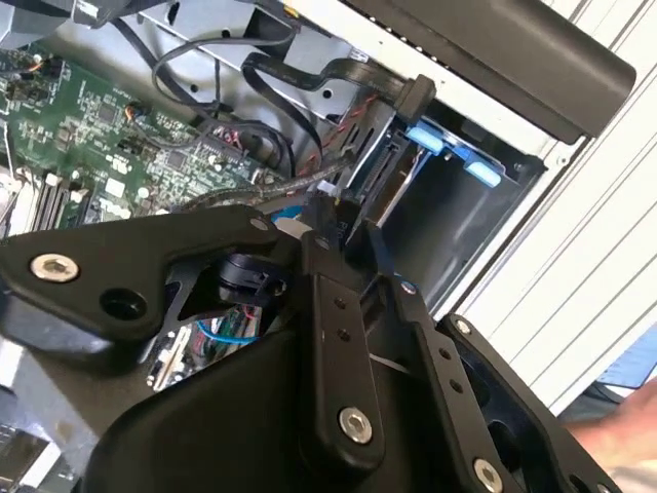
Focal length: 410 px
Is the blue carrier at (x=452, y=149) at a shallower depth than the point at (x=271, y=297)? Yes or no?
No.
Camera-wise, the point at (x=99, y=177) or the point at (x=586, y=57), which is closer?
The point at (x=586, y=57).
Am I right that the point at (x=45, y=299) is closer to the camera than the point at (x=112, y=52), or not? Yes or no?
Yes.
